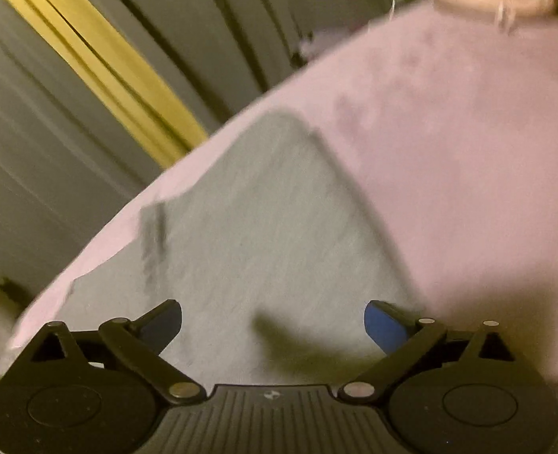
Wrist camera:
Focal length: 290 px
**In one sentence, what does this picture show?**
It shows a grey cloth lying on a pinkish surface, seen from just behind a black two-fingered gripper.

**The spot at pixel 216,15 — depth?**
37.2 inches

**How far off is the spot at pixel 295,98 from whoever took this picture?**
16.8 inches

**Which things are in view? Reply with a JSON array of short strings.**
["grey cloth", "pinkish surface", "black gripper with dark blue pads", "yellow stripe in the background"]

**Identify whichever of the point at 269,222 and the point at 151,234 lies farther from the camera.**
the point at 151,234

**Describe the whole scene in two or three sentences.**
A grey piece of fabric lies on a pale pinkish surface. The two black fingers of a gripper, with dark blue pads, reach in at the bottom of the view. Behind the surface is a blurry grey area with a yellow stripe.

**What depth would a depth sensor at the camera report for the spot at pixel 154,315?**
3.9 inches

